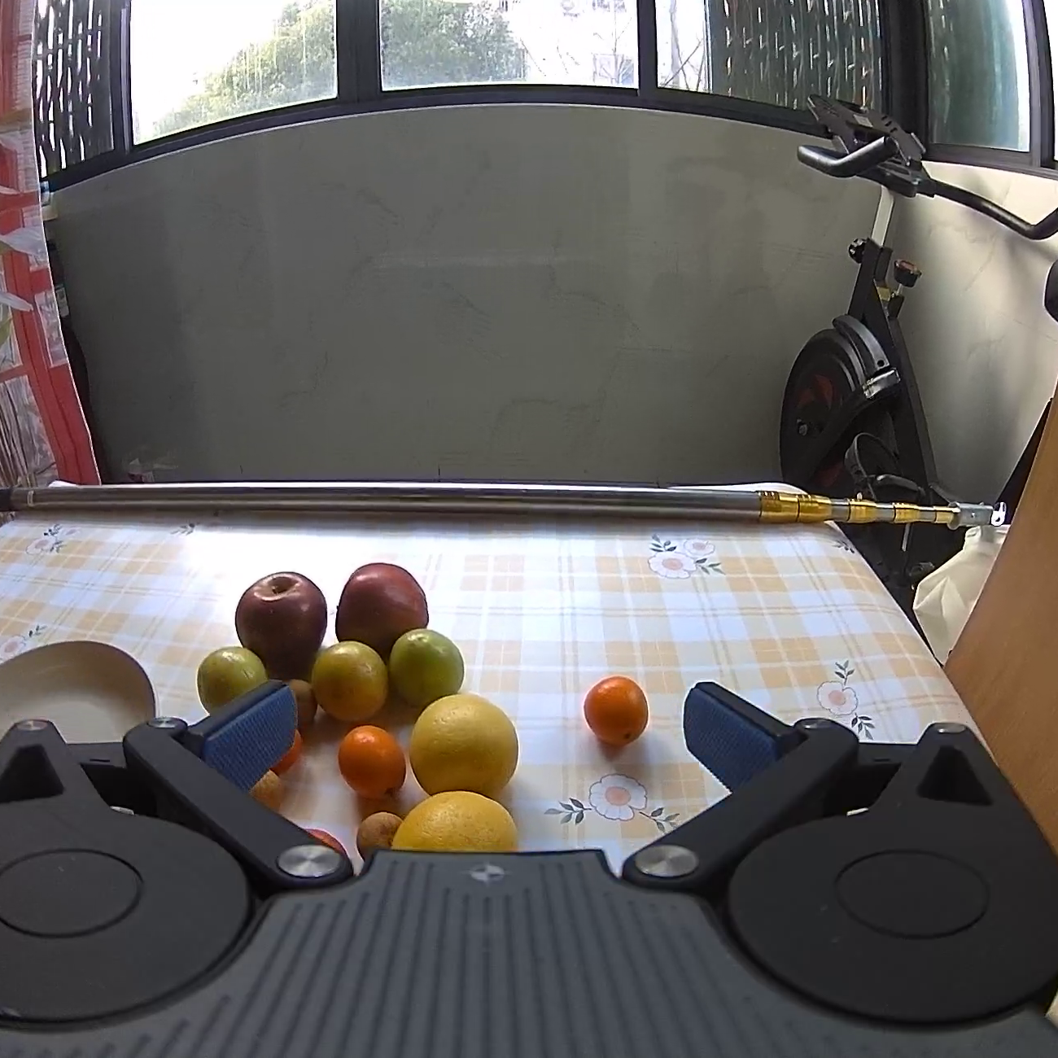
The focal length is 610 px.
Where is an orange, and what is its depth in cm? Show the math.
Position in the image: (614, 703)
Edge pixels: (592, 729), (642, 691)
Size in pixels = √((642 − 592)² + (729 − 691)²) = 63 px
Actual size ≈ 3.5 cm
Depth = focal length × actual size ÷ size in pixels = 610 × 3.5 ÷ 63 = 33.9 cm
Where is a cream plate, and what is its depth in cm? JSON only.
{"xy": [90, 688], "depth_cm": 35.2}
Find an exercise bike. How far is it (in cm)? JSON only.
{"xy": [832, 413], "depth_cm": 109.0}
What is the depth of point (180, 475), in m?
1.646
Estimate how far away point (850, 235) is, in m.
1.167
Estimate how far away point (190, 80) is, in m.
1.195
